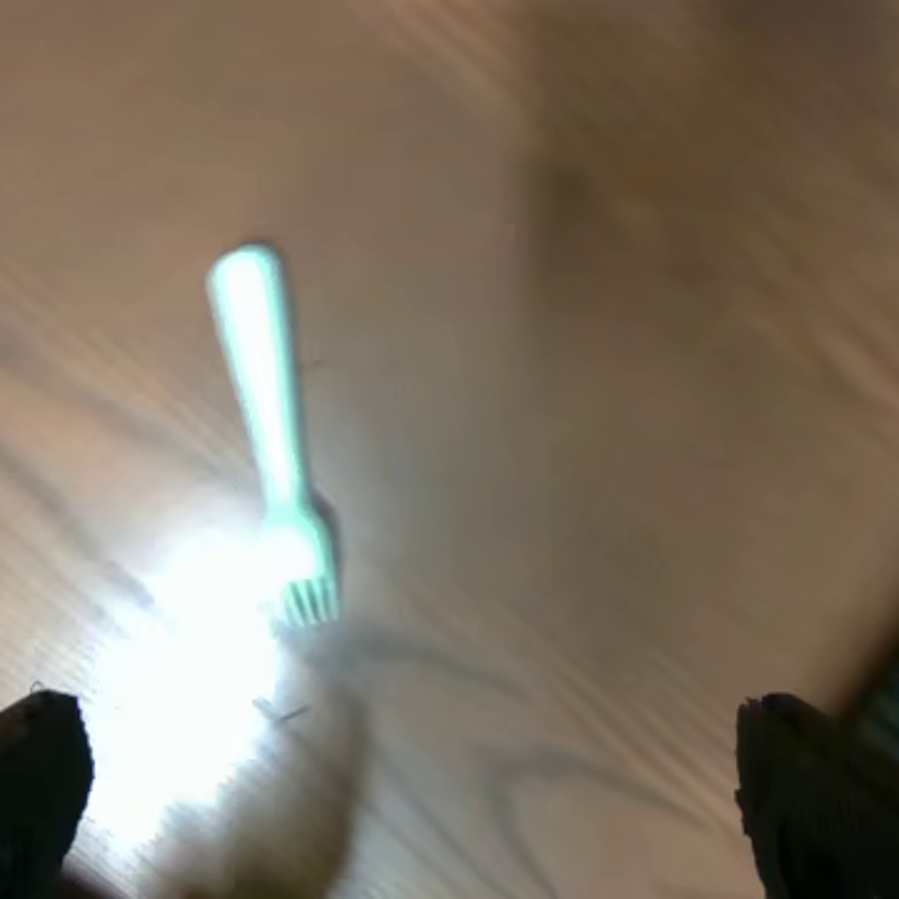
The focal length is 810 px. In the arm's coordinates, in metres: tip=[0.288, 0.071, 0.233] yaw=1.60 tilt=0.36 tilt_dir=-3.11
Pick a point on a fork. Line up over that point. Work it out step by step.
Fork: pixel (248, 273)
Spot straight below the gripper: (399, 477)
Gap right in the image ≈ -0.063 m
Gap up in the image ≈ 0.084 m
Image right, in the arm's axes = (cos(yaw), sin(yaw)) = (cos(1.60), sin(1.60)) = (-0.029, 1.000)
Image up, in the arm's axes = (-sin(yaw), cos(yaw)) = (-1.000, -0.029)
Move = gap right × image right + gap up × image up = -0.063 × (-0.029, 1.000) + 0.084 × (-1.000, -0.029) = (-0.082, -0.065) m
Goal = tip + move = (0.288, 0.071) + (-0.082, -0.065) = (0.206, 0.006) m
Length of the move = √((-0.082)² + (-0.065)²) = 0.105 m
Lined up to begin with (within 0.02 m)? 0.105 ≥ 0.02, so no
